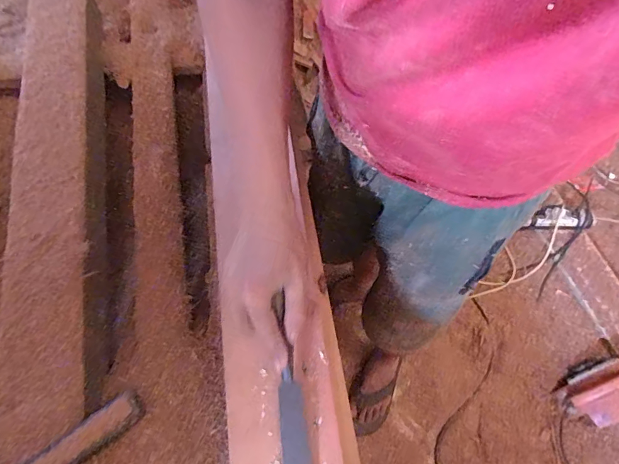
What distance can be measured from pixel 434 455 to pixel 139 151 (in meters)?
1.09

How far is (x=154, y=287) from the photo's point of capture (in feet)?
2.17

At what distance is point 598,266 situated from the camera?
4.436ft

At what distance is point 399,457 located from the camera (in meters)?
1.15

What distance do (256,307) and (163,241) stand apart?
0.37m

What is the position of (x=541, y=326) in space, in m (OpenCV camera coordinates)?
(0.722, 0.295, 1.280)

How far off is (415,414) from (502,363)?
0.30 m

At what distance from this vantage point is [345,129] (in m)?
0.51

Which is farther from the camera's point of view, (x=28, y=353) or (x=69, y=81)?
(x=69, y=81)

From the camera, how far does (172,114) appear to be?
2.653 ft

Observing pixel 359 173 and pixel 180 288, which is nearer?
pixel 359 173

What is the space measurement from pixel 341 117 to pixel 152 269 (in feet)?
1.26

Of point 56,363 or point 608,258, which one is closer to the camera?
point 56,363

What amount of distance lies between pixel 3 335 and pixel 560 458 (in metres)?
1.31

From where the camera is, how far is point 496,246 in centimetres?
51.9

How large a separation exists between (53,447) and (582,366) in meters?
1.31

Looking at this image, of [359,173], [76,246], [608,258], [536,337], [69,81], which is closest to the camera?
[359,173]

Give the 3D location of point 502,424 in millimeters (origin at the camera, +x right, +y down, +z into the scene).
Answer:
(546, 546, 1155)

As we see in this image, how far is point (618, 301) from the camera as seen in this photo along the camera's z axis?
1291mm

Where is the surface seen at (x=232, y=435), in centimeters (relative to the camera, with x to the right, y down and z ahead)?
(-7.7, 20.4, 41.2)

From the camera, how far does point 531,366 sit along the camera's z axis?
1.22 meters

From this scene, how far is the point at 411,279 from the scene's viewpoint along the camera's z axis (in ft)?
2.04

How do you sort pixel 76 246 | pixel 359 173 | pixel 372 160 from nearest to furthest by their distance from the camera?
pixel 372 160 → pixel 359 173 → pixel 76 246
